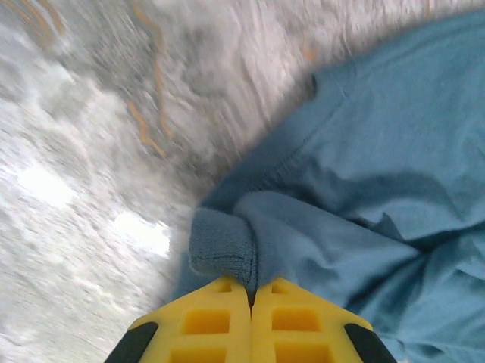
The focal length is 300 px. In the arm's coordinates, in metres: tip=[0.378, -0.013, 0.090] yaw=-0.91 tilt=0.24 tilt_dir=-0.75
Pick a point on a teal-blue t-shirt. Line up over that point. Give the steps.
Teal-blue t-shirt: at (223, 246)
Going straight down, the gripper lands at: (218, 196)
Offset right in the image ≈ -0.007 m
Offset up in the image ≈ 0.014 m (as if seen from straight overhead; perspective puts the point's pixel below the landing spot)
Image right, in the arm's axes = (cos(yaw), sin(yaw)) = (cos(-0.91), sin(-0.91)) = (0.614, -0.790)
Image up, in the arm's axes = (-sin(yaw), cos(yaw)) = (0.790, 0.614)
Move = offset right × image right + offset up × image up = -0.007 × (0.614, -0.790) + 0.014 × (0.790, 0.614) = (0.007, 0.014) m
Goal = tip + move = (0.378, -0.013) + (0.007, 0.014) = (0.385, 0.001) m
Length of the move = √(0.007² + 0.014²) = 0.016 m
Lined up before moving (within 0.02 m)? 0.016 < 0.02, so yes
